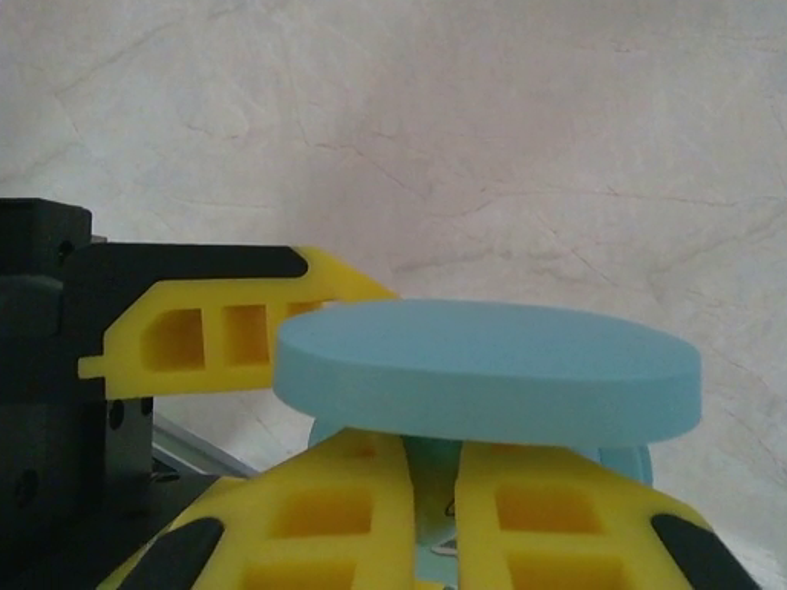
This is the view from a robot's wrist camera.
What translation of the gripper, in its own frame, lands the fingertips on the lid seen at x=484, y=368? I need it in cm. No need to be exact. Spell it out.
right: one centimetre; up: three centimetres; back: one centimetre
